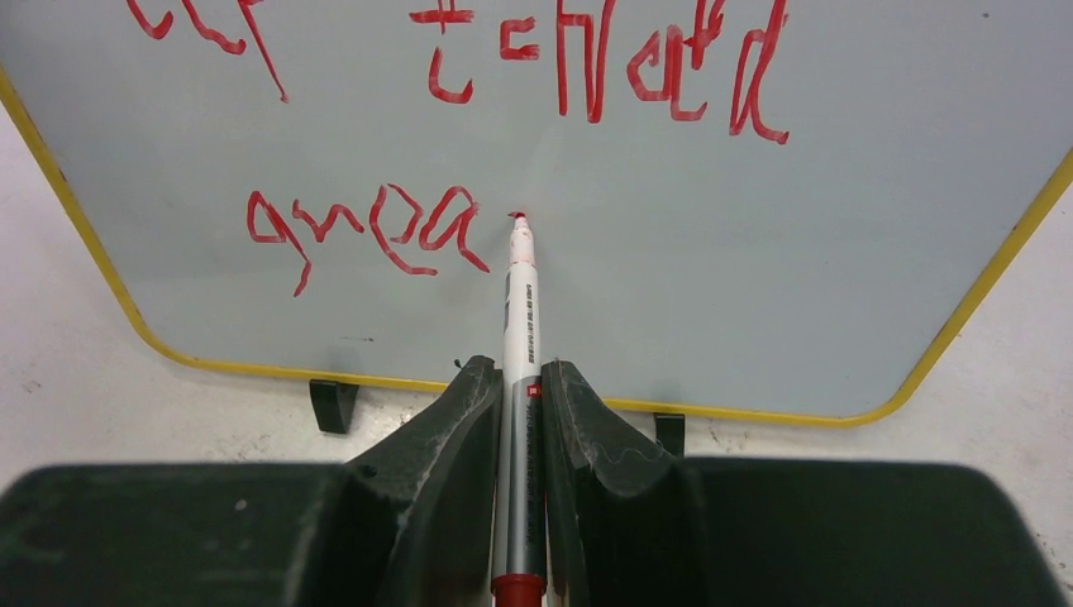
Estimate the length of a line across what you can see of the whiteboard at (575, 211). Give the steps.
True size ≈ 35.5 cm
Opposite edges: (68, 211), (1045, 211)
Size in the image = 1045 − 68 = 977 px
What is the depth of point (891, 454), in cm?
26.8
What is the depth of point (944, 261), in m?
0.19
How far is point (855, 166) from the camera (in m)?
0.17
